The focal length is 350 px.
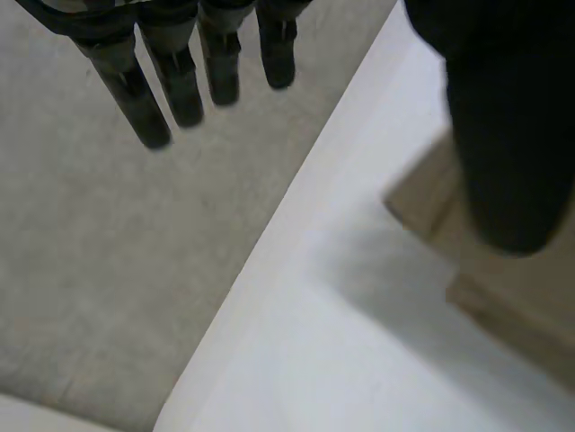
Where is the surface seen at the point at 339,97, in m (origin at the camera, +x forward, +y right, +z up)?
(0.565, 0.082, 0.195)

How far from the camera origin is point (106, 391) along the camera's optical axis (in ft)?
1.714

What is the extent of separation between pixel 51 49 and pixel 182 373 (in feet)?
1.596

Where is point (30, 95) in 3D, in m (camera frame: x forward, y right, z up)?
(0.452, -0.333, 0.159)

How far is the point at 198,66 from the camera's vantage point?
1.659ft

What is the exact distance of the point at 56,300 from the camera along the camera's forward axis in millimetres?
489

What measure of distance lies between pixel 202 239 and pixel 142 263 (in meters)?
0.092

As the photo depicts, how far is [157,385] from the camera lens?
0.541 metres

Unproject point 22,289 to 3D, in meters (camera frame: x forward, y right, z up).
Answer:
(0.475, -0.362, -0.096)

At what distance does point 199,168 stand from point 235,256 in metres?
0.144

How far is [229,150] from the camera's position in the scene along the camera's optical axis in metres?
0.530

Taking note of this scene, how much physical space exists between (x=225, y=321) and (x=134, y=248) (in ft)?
0.561

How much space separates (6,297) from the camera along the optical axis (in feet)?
1.547

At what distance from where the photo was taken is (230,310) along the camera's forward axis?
492 millimetres

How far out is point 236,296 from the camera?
1.639 feet

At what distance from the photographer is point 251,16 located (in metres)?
0.517

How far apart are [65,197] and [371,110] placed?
42.3 centimetres

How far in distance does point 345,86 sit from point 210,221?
0.303 metres
